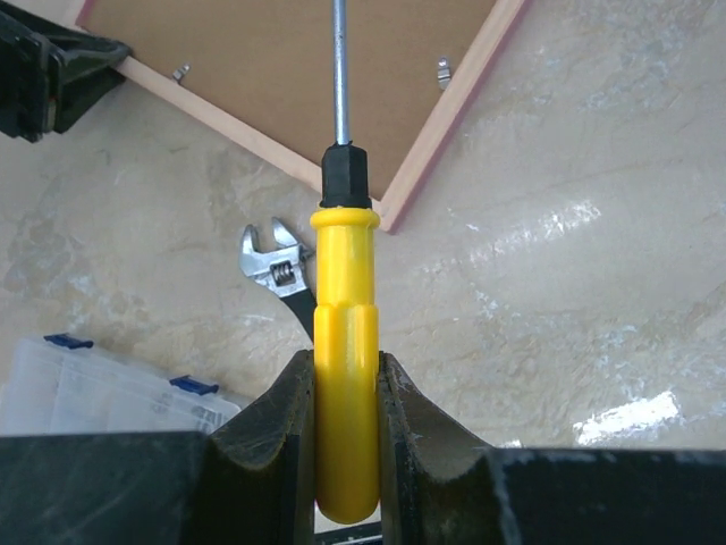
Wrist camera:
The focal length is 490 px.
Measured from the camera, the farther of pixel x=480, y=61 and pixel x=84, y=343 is pixel x=84, y=343.
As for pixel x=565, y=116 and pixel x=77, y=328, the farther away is pixel x=77, y=328.
